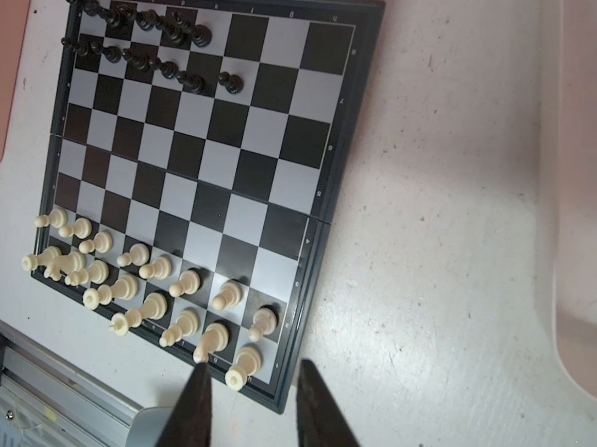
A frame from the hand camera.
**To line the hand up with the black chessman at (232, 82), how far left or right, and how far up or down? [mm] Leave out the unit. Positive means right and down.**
-9, -41

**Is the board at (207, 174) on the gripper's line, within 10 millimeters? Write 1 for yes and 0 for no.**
0

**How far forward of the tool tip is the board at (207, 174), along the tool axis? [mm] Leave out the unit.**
159

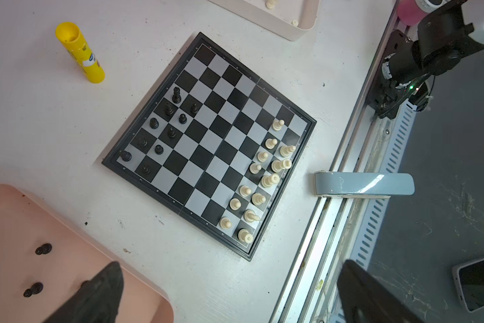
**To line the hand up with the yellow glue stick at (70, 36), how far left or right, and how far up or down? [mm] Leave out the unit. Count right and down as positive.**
-180, -79

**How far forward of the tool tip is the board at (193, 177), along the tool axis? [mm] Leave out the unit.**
218

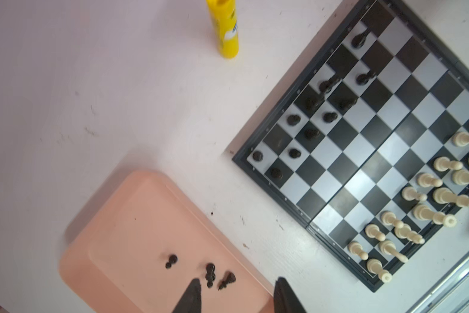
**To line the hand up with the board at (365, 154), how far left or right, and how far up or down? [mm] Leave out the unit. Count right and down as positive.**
159, -2

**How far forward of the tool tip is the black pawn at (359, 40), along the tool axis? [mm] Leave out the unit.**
202

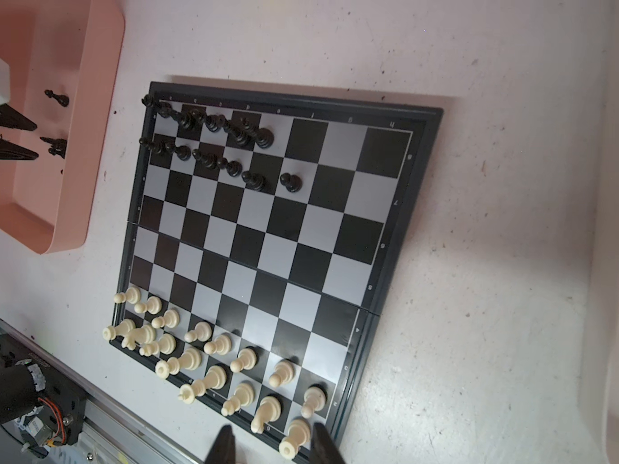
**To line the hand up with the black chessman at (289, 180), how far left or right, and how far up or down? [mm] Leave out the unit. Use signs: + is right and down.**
16, -45

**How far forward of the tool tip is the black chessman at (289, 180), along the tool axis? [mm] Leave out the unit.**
148

